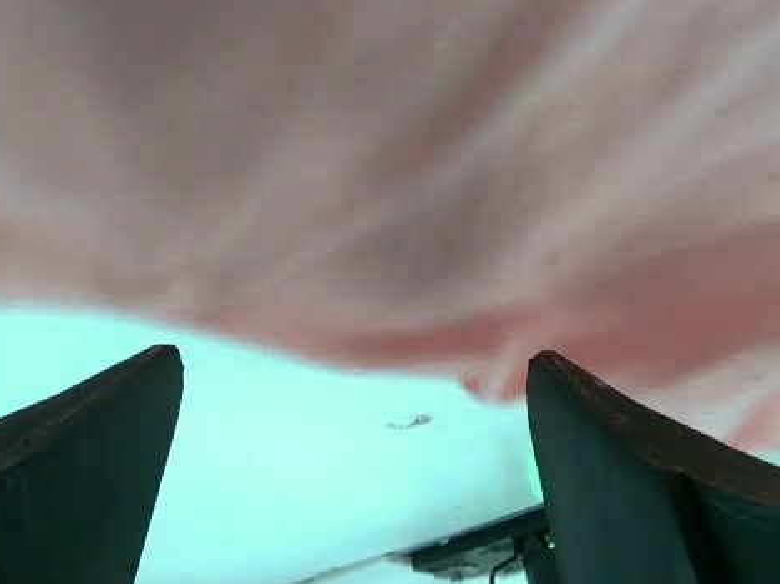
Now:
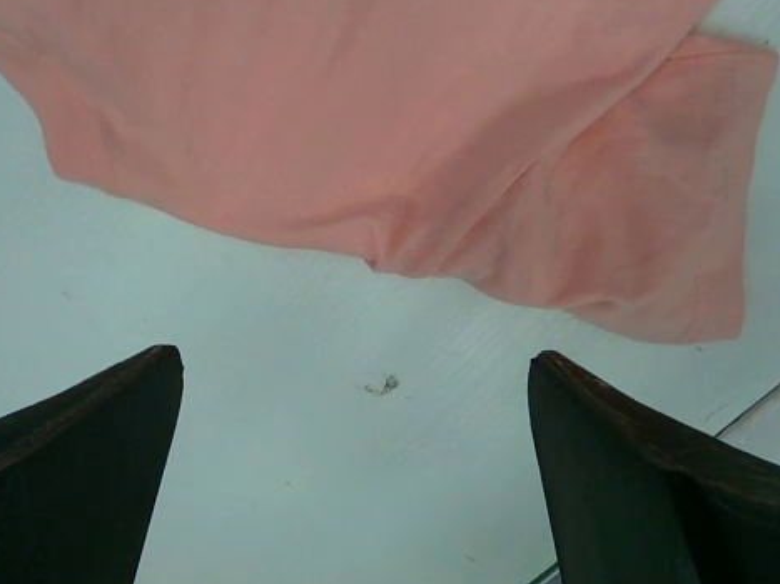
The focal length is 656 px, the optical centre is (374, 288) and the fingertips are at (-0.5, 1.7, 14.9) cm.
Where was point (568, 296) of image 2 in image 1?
[744, 436]
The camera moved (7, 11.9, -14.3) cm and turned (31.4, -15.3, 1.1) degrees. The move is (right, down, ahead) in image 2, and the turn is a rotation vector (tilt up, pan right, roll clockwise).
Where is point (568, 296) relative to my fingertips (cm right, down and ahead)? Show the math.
In image 1: (744, 436)
Lens distortion: small
Without the rotation = (744, 436) rotated by (-31.4, 15.3, -1.1) degrees = (1290, 1049)
Parallax in y = 1049 - 296 = 753 px
Pixels from centre = 1049 - 288 = 761 px
Depth = (focal length * move down - pixels from centre * move ahead) / parallax = (656 * 11.9 - 761 * (-14.3)) / 753 = (7806.4 - (-10882.3)) / 753 = 18688.7 / 753 = 24.8 cm
Right of the camera = (x - centre x) * depth / focal length = (568 - 374) * 24.8 / 656 = 7.3 cm
Down from the camera = (y - centre y) * depth / focal length = (296 - 288) * 24.8 / 656 = 0.3 cm
Offset = (right, down, depth) - fingertips = (7.3, 0.3, 24.8) - (-0.5, 1.7, 14.9) = (7.8, -1.4, 9.9) cm
Is that point where the fingertips would close? no
